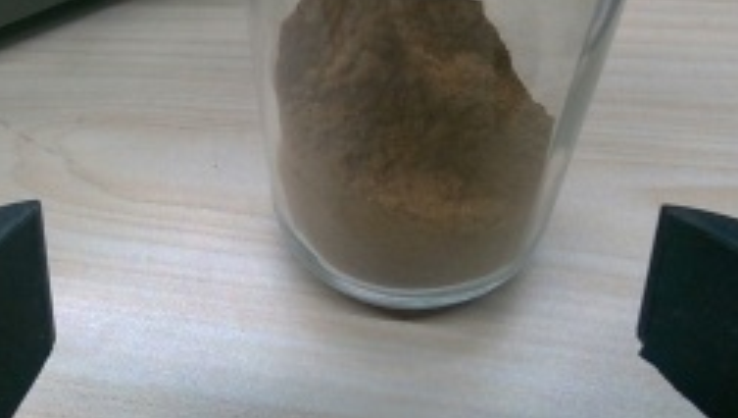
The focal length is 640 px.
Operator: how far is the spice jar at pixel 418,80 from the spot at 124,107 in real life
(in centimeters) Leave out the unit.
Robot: 14.0
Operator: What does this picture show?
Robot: A clear glass container partly filled with brown powder stands on a light wood-grain surface, between two dark gripper fingers.
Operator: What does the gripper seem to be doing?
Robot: Approaching a glass container, probably to grasp it
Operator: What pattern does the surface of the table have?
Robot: A pale wood grain
